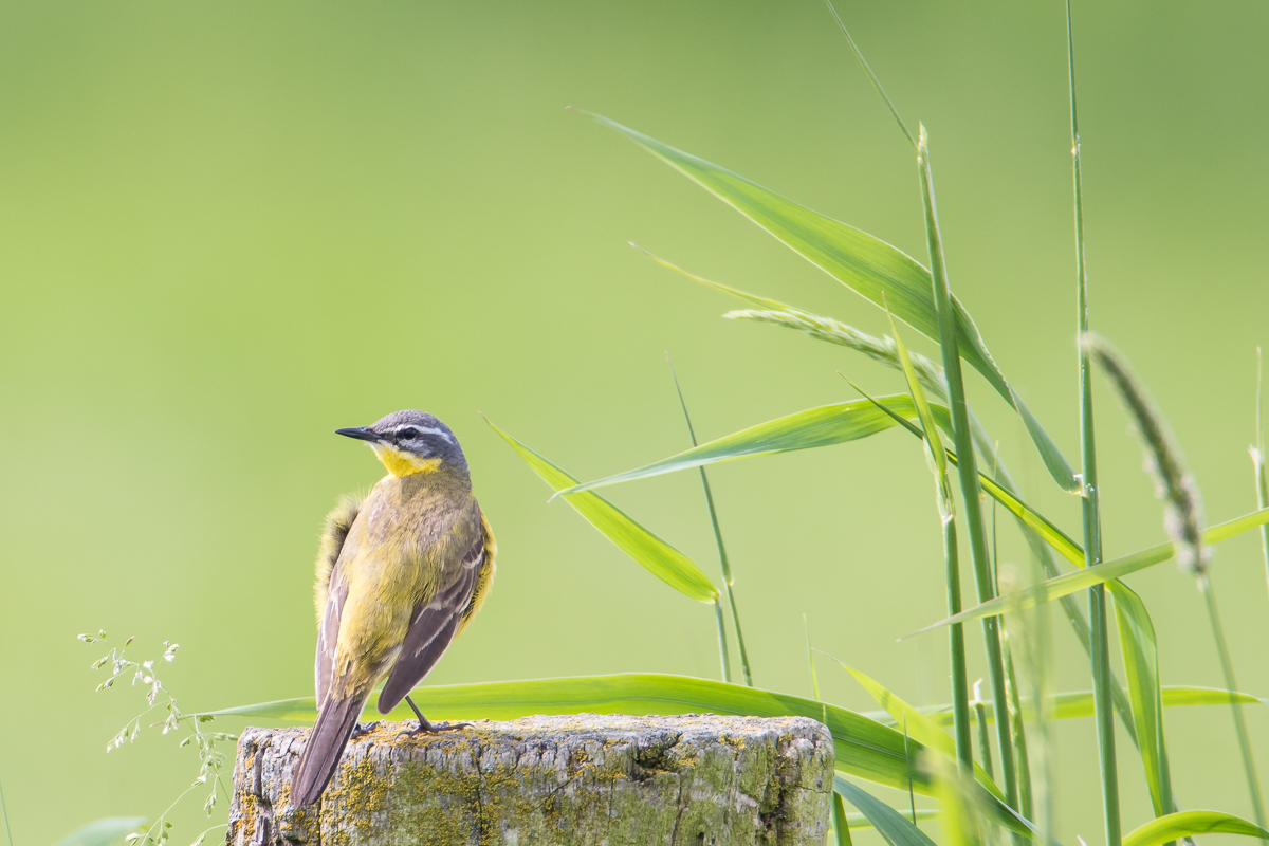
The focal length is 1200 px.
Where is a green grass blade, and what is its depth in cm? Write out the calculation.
Pixel: (646, 699)
Edges: (208, 712), (1027, 826)
Apparent span = √((1027 − 208)² + (826 − 712)²) = 827 px
Physical span ≈ 27.9 cm
Depth = focal length × physical span / apparent span = 1200 × 27.9 / 827 = 40.5 cm
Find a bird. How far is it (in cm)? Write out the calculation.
Pixel: (393, 583)
Edges: (310, 803), (443, 426)
Apparent span = √((443 − 310)² + (803 − 426)²) = 400 px
Physical span ≈ 15.7 cm
Depth = focal length × physical span / apparent span = 1200 × 15.7 / 400 = 47.1 cm
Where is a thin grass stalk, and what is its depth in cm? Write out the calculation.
Pixel: (969, 465)
Edges: (922, 126), (1014, 806)
Apparent span = √((1014 − 922)² + (806 − 126)²) = 686 px
Physical span ≈ 20.9 cm
Depth = focal length × physical span / apparent span = 1200 × 20.9 / 686 = 36.6 cm
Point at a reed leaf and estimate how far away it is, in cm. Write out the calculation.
Pixel: (854, 268)
Edges: (584, 112), (1074, 484)
Apparent span = √((1074 − 584)² + (484 − 112)²) = 615 px
Physical span ≈ 20.5 cm
Depth = focal length × physical span / apparent span = 1200 × 20.5 / 615 = 40.0 cm
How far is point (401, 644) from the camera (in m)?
0.449
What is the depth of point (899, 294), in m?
0.402
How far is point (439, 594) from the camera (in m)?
0.467
